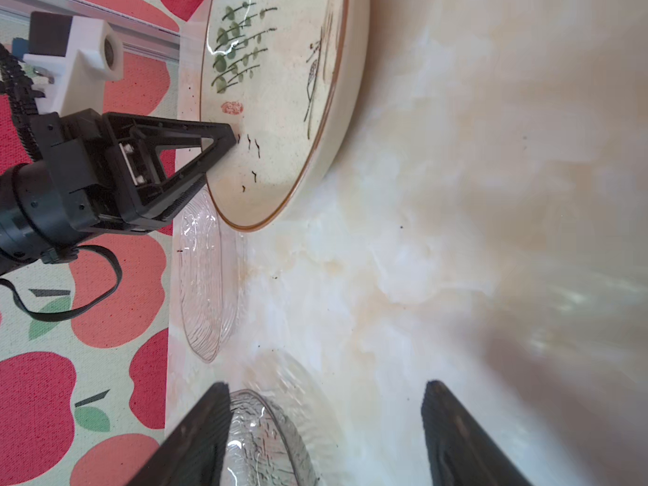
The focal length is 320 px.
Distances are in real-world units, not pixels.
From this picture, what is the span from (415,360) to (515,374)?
0.038 metres

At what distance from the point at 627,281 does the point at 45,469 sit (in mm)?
734

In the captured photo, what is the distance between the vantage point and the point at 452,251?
113 millimetres

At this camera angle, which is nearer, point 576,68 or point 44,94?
point 576,68

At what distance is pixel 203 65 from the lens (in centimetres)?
24.3

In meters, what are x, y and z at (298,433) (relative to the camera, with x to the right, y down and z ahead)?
(-0.016, 0.108, 0.201)

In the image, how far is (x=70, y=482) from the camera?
0.537 metres

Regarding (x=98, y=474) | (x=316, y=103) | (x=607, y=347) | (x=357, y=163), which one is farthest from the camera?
(x=98, y=474)

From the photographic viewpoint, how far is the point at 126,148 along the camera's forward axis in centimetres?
20.3

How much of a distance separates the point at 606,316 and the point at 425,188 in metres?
0.063

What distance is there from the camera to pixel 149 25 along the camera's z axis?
436mm

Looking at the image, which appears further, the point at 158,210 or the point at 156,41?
the point at 156,41

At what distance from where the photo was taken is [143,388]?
573 millimetres

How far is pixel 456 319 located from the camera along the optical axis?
0.113 metres

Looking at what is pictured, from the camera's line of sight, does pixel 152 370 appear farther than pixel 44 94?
Yes

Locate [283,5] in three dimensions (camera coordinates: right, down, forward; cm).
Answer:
(-2.5, -13.9, 18.7)

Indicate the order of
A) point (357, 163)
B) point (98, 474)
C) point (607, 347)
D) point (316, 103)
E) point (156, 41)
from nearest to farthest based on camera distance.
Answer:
1. point (607, 347)
2. point (357, 163)
3. point (316, 103)
4. point (156, 41)
5. point (98, 474)

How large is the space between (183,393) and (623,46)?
0.507 m

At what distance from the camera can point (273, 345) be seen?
22.4cm

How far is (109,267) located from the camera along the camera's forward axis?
50.2cm

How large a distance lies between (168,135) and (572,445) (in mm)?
253

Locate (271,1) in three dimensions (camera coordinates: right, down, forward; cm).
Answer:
(-3.4, -14.7, 19.5)

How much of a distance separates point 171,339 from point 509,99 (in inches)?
20.43
